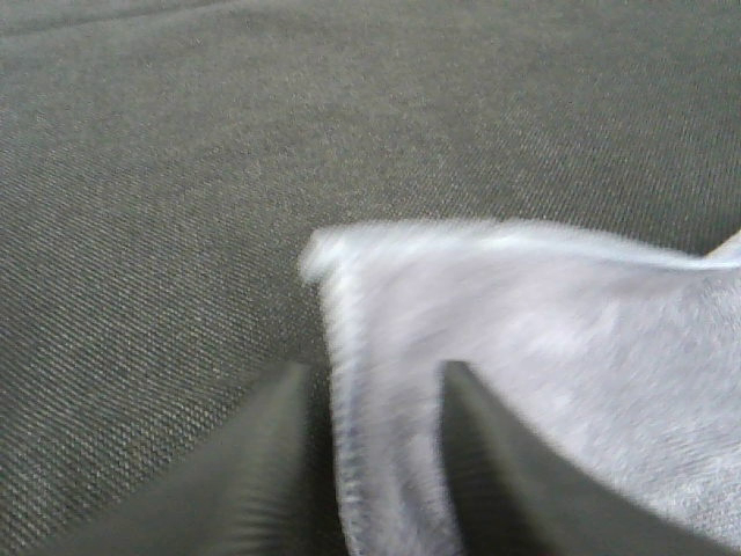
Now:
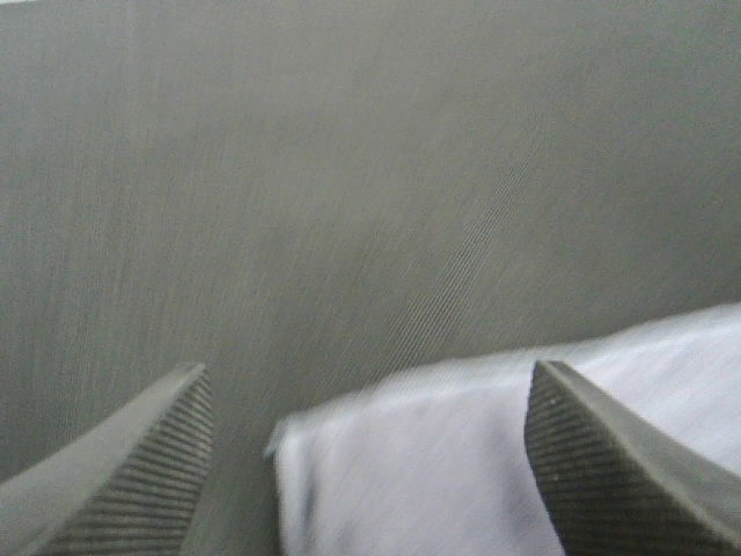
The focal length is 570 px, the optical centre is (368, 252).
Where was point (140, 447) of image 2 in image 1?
on the gripper
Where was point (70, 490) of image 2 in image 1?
on the gripper
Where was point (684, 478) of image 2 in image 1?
on the gripper
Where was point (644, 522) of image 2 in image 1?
on the gripper
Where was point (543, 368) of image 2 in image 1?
on the gripper
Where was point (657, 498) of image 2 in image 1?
on the gripper
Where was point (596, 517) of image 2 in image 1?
on the gripper
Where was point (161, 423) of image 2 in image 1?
on the gripper
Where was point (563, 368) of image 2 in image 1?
on the gripper
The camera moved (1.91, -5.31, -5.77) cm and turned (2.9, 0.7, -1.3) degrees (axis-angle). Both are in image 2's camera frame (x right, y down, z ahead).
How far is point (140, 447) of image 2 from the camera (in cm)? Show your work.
In image 1: it moves with the camera, so can't triangulate
Depth by eye: about 8.6 cm
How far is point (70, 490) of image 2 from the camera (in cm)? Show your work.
In image 1: it moves with the camera, so can't triangulate
Depth by eye: about 7.2 cm
